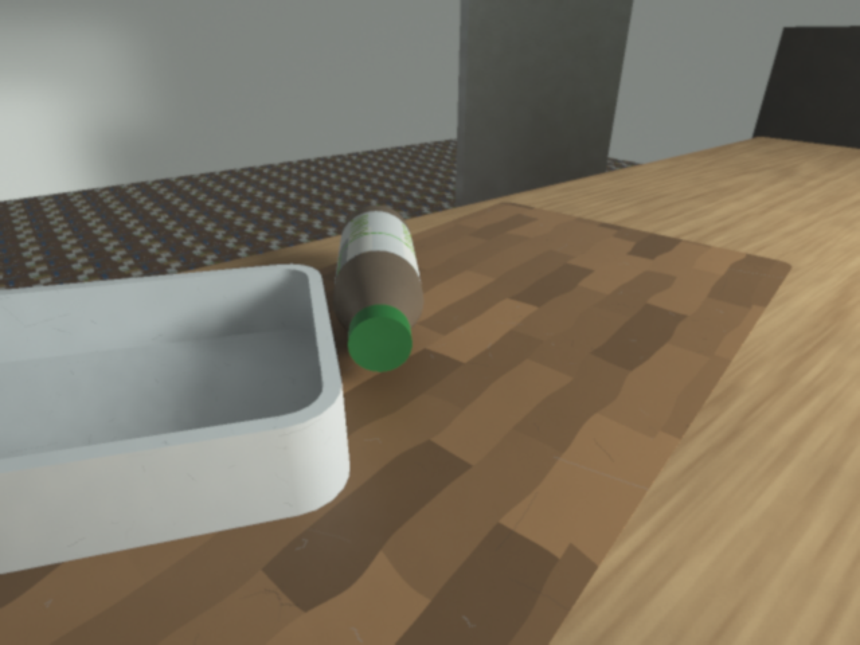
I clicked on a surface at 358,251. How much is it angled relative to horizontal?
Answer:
~25 deg
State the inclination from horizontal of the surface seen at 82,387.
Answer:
~0 deg
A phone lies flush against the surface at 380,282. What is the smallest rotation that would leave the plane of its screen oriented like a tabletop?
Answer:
~22 deg
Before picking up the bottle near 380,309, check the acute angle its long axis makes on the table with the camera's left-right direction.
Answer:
~84 deg
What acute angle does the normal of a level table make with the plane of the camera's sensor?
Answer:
~29 deg
